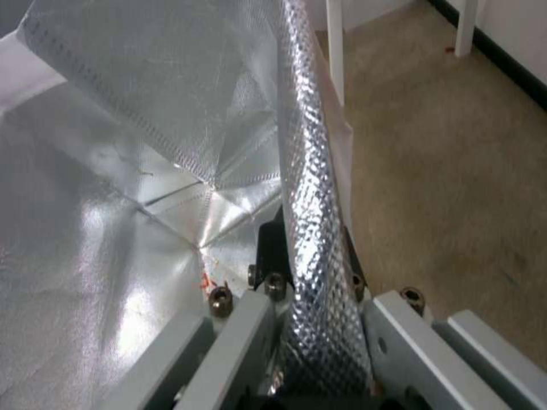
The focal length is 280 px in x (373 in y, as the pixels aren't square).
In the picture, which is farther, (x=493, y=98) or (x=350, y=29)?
(x=350, y=29)

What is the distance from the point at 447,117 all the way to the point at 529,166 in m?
0.260

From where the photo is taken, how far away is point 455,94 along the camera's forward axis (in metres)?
0.998

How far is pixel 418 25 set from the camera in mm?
1244

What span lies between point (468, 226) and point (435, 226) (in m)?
0.081

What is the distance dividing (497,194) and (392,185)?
10.87 inches

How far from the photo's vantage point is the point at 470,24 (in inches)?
41.50

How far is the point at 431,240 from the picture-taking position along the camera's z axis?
776 millimetres

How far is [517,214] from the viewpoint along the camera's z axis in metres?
0.739

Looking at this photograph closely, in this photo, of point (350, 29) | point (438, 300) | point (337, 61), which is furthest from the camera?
point (350, 29)

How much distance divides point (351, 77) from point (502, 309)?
2.839ft

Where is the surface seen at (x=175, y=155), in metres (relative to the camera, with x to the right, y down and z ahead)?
(-0.100, -0.038, 0.276)

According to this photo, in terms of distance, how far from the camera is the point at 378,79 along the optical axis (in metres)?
1.163

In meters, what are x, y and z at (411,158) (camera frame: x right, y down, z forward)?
(0.457, -0.121, 0.929)

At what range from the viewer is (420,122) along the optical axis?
98.9 centimetres

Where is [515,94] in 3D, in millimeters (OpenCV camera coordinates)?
(801, -281, 916)

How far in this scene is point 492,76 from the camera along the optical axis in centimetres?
98.2

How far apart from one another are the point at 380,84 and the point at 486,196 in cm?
53.2

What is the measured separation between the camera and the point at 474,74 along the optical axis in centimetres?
101.1

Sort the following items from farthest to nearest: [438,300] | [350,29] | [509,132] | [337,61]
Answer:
[350,29] → [337,61] → [509,132] → [438,300]

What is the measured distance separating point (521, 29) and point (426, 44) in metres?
0.320

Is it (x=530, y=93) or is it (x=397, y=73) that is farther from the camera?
(x=397, y=73)

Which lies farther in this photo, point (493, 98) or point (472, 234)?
point (493, 98)
